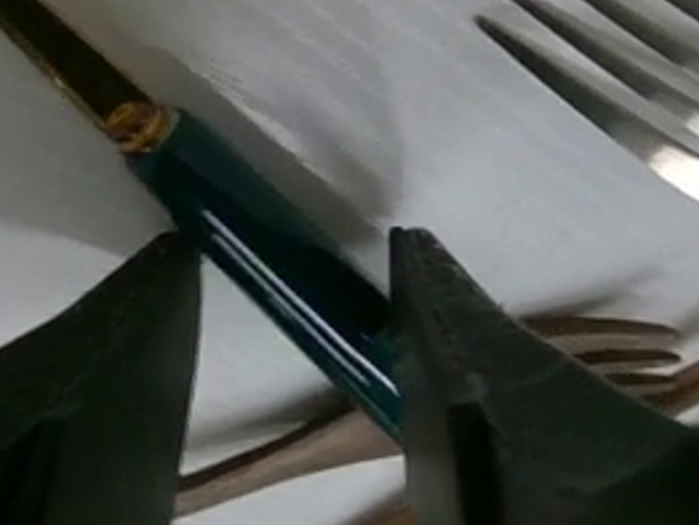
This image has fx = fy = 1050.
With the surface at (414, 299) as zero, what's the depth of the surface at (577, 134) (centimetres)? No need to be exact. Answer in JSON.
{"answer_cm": 4}
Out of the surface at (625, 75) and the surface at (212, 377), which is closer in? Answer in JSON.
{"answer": "surface at (625, 75)"}
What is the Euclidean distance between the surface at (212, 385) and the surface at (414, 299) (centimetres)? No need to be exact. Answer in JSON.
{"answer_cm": 6}
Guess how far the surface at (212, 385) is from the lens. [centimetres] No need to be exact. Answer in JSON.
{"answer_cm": 17}
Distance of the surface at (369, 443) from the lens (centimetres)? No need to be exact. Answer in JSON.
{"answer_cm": 18}
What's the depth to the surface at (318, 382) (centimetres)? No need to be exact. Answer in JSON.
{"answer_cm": 17}
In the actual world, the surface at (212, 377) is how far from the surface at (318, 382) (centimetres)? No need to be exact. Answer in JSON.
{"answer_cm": 2}
